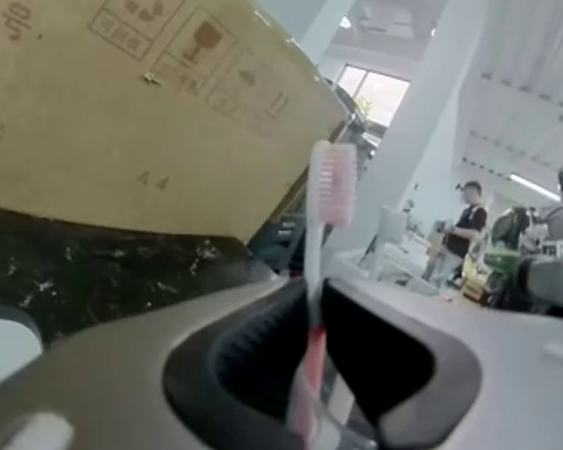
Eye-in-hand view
What's the camera's distance to point (195, 132)? [m] Digits only.
0.247
Give me the range from the camera to point (442, 50). [m] Digits only.
1.013
What distance is point (409, 151) from the camera at? [m] Digits only.
1.146
the pink toothbrush near (331, 188) or point (234, 225) nearer to camera
pink toothbrush near (331, 188)
How far do you reckon the pink toothbrush near (331, 188) is from point (504, 145)? [m] Digits only.
4.594
Tell me the distance from the viewpoint to point (206, 336). [m] Digits only.
0.075
Depth reading at point (504, 145)? [m] Digits only.
2.922
Give an estimate of the distance between point (206, 165) and point (195, 132). [m] Digits only.
0.049
